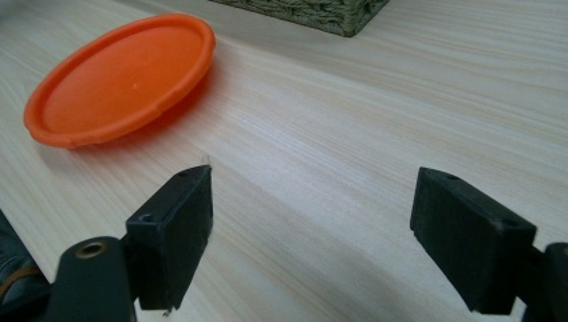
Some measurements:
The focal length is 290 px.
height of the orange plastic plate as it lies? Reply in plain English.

Its top is 2.5 cm up.

